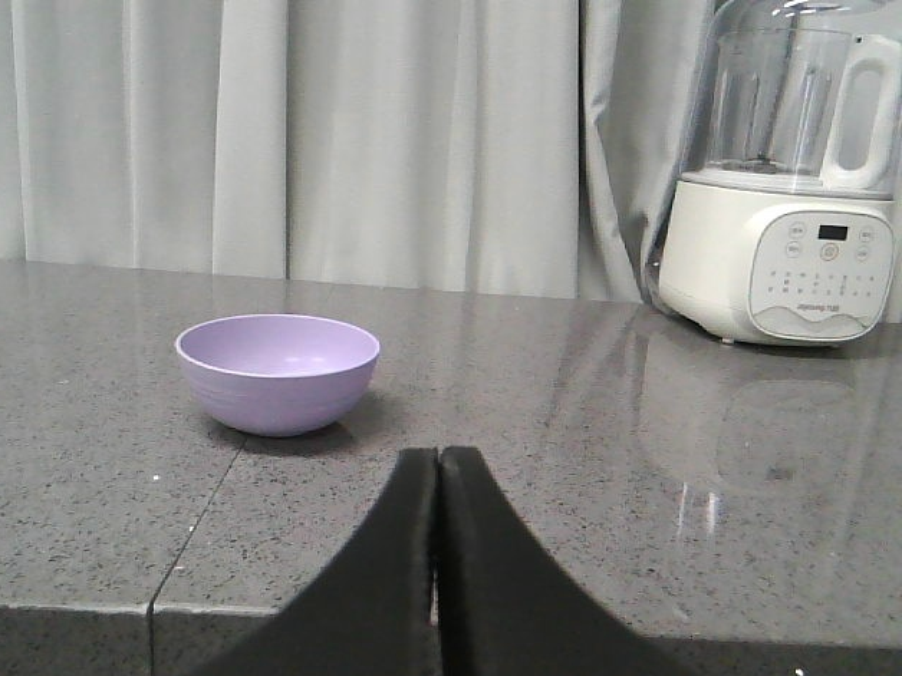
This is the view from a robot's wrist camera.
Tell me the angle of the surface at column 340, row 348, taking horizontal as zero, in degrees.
72 deg

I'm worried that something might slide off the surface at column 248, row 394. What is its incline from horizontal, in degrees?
74 deg

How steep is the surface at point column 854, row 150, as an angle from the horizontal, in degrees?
83 deg

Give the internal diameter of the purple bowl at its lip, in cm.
12.7cm

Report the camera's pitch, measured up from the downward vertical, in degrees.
73 deg

